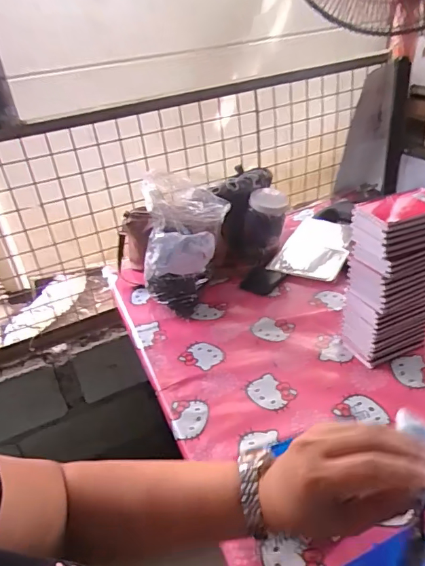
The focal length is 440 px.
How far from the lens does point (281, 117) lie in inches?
47.77

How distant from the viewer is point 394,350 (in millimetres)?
791

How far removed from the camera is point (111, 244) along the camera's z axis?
1148mm

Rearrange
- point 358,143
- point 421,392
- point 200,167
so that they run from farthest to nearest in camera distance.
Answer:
point 358,143 > point 200,167 > point 421,392

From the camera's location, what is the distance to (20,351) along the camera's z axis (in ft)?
3.847

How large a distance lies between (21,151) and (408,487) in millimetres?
960

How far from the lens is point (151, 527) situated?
0.356 meters

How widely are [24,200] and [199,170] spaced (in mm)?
438

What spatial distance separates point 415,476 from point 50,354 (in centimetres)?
108.9

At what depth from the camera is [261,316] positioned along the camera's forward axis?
0.937m

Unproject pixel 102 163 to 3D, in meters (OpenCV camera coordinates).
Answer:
(-0.262, -0.282, 1.038)

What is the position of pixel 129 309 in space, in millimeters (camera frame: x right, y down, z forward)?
(-194, 62, 1020)

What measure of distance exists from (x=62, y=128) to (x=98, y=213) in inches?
8.54

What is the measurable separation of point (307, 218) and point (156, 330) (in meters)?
0.598

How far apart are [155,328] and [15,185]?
454 millimetres

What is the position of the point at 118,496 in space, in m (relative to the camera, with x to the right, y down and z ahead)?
(-0.082, 0.187, 0.383)

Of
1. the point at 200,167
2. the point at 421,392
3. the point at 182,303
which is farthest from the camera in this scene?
the point at 200,167

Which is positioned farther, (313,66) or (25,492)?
(313,66)

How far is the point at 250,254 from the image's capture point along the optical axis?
111.3cm

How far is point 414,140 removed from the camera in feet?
4.131

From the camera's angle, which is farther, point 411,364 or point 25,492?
point 411,364

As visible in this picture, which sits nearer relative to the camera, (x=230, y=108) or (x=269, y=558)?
(x=269, y=558)

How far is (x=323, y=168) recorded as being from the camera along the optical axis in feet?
4.483
